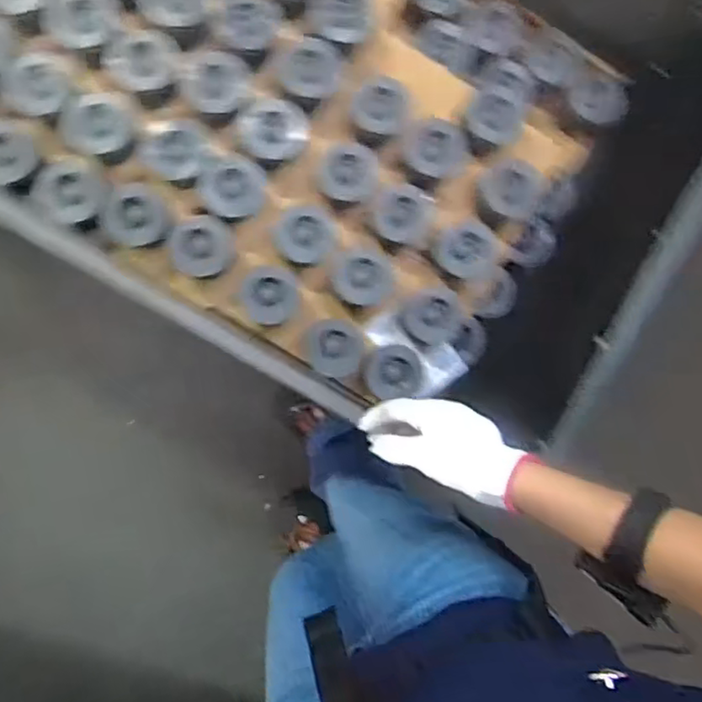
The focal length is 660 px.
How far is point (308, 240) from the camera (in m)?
0.988
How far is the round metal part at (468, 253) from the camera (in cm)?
105.5
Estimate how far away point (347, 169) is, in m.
0.994
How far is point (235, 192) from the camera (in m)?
0.974
